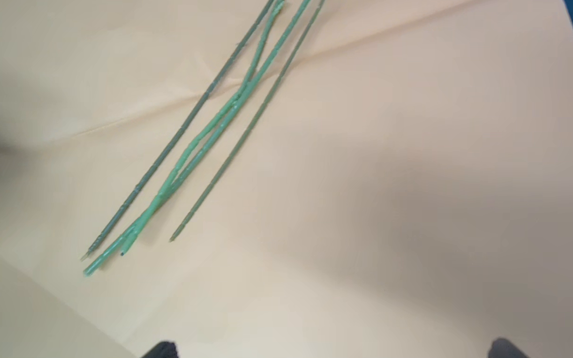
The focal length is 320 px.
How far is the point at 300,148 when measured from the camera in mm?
259

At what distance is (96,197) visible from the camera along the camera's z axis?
0.928 ft

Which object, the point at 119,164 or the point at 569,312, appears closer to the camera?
the point at 569,312

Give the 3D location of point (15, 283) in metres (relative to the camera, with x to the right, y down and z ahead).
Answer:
(-0.210, 0.077, 0.275)

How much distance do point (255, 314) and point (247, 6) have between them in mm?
257

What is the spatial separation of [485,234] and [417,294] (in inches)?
2.54

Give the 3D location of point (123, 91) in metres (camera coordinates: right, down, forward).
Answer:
(-0.145, -0.074, 0.307)

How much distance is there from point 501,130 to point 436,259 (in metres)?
0.11

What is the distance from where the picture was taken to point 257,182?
0.848 feet

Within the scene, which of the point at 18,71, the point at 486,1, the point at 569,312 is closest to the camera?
the point at 569,312

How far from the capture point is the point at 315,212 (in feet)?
0.80

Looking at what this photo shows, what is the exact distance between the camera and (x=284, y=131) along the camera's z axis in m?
0.27

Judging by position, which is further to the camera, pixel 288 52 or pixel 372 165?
pixel 288 52

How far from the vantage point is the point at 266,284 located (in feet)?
0.77

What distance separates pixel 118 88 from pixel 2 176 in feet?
0.39

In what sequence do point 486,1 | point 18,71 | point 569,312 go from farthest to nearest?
point 18,71 > point 486,1 > point 569,312

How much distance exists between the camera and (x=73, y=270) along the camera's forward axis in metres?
0.27

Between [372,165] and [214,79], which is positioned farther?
[214,79]

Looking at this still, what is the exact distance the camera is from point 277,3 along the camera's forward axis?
29.9 centimetres

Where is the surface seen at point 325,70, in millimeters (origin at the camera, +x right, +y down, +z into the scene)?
(36, -88, 273)

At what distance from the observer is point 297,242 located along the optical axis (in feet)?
0.79

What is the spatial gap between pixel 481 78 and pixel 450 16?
63mm

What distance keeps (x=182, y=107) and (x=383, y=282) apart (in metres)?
0.22
